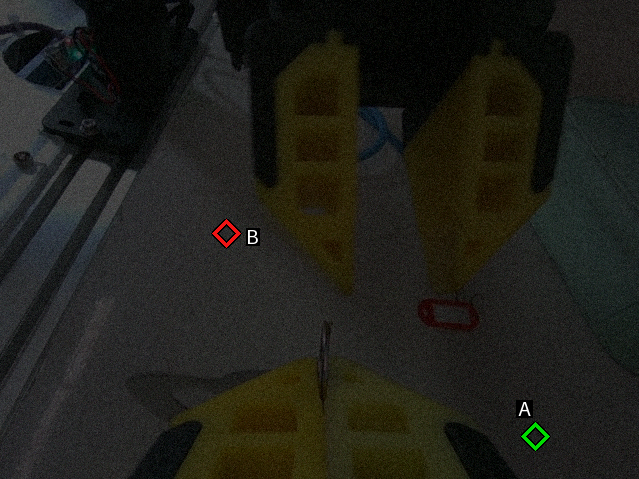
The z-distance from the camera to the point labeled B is 28.9 cm.
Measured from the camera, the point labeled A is 26.0 cm away.
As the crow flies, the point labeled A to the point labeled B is 25.5 cm.
